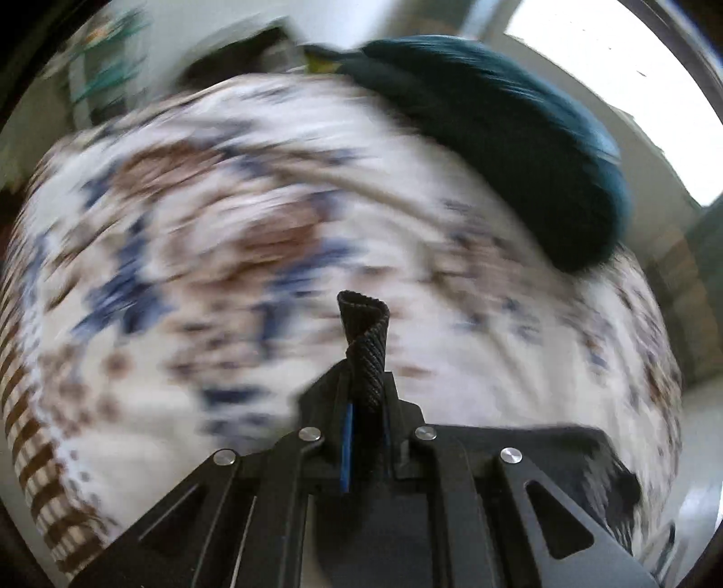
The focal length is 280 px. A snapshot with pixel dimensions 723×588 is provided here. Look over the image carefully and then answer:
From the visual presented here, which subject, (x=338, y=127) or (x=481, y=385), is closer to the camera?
(x=481, y=385)

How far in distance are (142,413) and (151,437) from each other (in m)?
0.02

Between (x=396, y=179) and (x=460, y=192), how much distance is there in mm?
126

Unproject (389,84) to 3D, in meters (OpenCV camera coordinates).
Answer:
(0.064, -0.517, 0.494)

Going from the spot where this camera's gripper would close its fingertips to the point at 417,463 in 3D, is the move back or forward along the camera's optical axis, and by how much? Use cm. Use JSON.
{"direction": "back", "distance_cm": 6.2}

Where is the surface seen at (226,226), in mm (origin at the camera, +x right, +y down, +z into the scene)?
(-133, -78, 241)

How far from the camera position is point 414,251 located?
12.23 inches

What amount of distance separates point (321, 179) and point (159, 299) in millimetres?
228

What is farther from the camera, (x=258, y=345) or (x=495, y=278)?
(x=495, y=278)

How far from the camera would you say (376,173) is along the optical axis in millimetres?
352

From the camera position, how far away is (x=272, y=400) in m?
0.19

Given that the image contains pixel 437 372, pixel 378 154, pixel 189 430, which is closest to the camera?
pixel 189 430

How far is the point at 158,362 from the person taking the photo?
0.551 feet

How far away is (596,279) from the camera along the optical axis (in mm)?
504

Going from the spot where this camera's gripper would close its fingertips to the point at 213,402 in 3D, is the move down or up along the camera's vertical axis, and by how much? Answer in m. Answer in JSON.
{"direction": "down", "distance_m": 0.036}

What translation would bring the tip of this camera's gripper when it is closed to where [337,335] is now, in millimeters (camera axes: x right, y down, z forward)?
(-21, -10, 104)

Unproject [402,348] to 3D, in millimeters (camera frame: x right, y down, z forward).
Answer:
(37, 39, 251)

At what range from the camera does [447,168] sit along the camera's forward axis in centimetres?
43.6

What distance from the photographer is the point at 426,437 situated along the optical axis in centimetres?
7.3

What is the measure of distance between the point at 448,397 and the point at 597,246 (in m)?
0.36

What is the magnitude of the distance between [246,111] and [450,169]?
371 millimetres

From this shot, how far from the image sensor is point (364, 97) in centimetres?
50.0

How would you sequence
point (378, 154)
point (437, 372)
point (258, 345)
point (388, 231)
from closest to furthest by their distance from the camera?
1. point (258, 345)
2. point (437, 372)
3. point (388, 231)
4. point (378, 154)

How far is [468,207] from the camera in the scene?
0.40m

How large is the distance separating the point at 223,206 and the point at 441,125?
45.8 cm

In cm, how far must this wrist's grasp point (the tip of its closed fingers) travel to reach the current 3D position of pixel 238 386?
11.1

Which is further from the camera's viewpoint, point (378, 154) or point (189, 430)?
point (378, 154)
